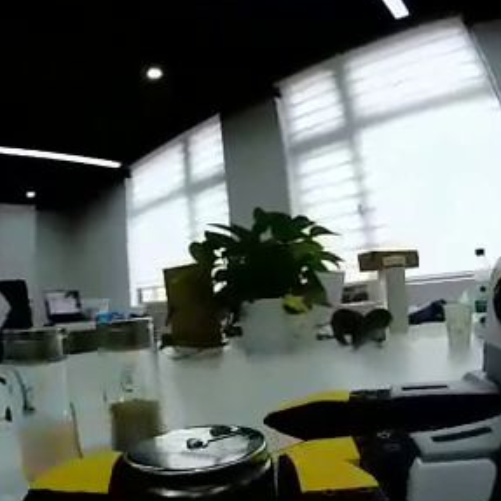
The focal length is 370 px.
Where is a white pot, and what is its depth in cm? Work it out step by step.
Pixel: (271, 332)
Endpoints: (241, 326), (299, 326)
Size in pixels = 299 − 241 = 58 px
Real size ≈ 14.3 cm
Depth = focal length × real size / size in pixels = 370 × 14.3 / 58 = 91.2 cm
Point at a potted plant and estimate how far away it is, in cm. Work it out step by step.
Pixel: (267, 264)
Endpoints: (218, 303), (324, 248)
Size in pixels = √((324 − 218)² + (303 − 248)²) = 119 px
Real size ≈ 29.8 cm
Depth = focal length × real size / size in pixels = 370 × 29.8 / 119 = 92.7 cm
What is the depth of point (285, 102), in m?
2.680
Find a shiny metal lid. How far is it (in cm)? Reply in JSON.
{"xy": [39, 343], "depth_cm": 24.7}
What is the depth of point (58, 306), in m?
3.125
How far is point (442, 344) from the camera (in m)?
0.672
